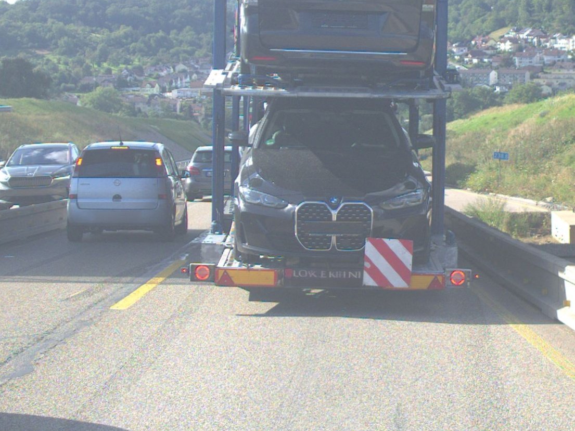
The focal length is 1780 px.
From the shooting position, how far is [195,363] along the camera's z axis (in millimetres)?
12553

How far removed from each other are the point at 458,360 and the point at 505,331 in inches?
79.9

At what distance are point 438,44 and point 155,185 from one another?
1156 cm

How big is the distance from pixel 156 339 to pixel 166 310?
2471mm

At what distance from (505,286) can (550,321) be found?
12.7 ft

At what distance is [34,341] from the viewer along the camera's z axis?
1371 cm

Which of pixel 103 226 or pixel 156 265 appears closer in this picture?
pixel 156 265

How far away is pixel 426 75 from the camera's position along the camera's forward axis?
17026mm

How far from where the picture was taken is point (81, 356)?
42.3 ft

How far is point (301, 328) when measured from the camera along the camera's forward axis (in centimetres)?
1484

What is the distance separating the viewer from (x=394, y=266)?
15.5 metres

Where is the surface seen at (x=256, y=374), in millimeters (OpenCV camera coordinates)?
(-204, 1057, 11948)

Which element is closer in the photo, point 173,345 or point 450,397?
point 450,397

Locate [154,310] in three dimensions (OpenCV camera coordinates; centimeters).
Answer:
(-122, 87, 1646)

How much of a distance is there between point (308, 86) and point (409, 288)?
7.70 feet

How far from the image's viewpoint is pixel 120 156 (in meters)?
27.4

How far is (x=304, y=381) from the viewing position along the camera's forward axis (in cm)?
1151

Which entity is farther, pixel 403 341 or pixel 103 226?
pixel 103 226

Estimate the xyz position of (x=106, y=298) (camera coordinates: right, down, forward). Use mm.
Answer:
(-1770, 808, 17463)

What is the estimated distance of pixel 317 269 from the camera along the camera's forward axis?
1644 cm

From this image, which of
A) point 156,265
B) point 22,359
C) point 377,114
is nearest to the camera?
point 22,359

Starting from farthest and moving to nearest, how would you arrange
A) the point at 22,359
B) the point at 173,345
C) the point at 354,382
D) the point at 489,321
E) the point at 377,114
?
the point at 377,114 > the point at 489,321 > the point at 173,345 > the point at 22,359 > the point at 354,382

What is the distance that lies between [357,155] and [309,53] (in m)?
1.03
